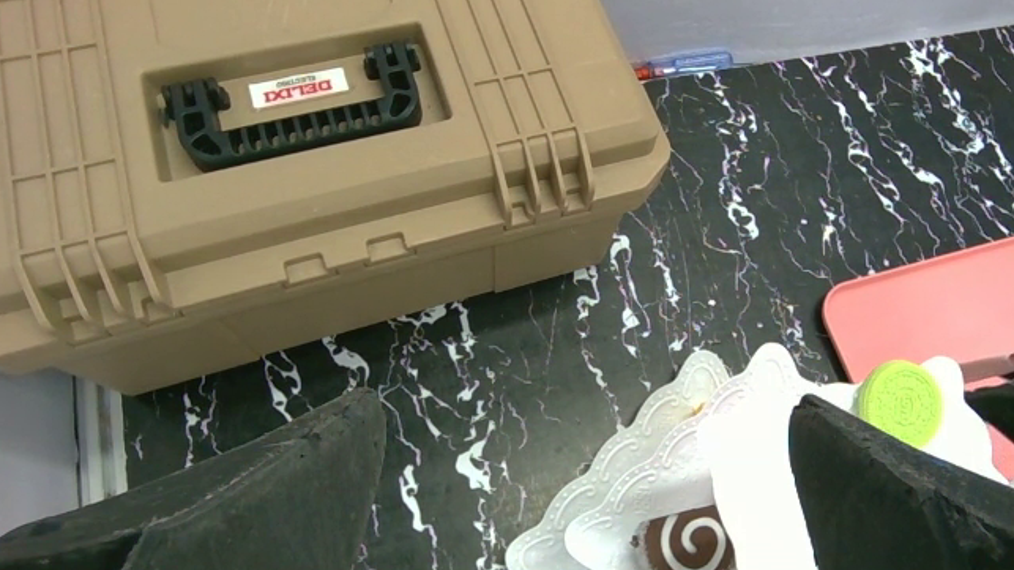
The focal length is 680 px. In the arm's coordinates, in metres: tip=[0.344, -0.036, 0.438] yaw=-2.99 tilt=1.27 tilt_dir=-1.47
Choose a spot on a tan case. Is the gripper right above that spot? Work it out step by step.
Tan case: at (141, 269)
Where the gripper would land: (515, 542)
Gap right in the picture ~ -0.217 m
Gap up in the picture ~ 0.127 m
Picture right, in the arm's axes = (cos(yaw), sin(yaw)) = (cos(-2.99), sin(-2.99)) = (-0.989, -0.151)
Picture up, in the arm's axes = (-sin(yaw), cos(yaw)) = (0.151, -0.989)
Move = gap right * picture right + gap up * picture up = -0.217 * (-0.989, -0.151) + 0.127 * (0.151, -0.989) = (0.234, -0.093) m
Target = tip + move = (0.344, -0.036) + (0.234, -0.093) = (0.578, -0.129) m
Distance to move = sqrt(0.234**2 + (-0.093)**2) = 0.252 m
Lined up (within 0.02 m)? 0.252 >= 0.02, so no
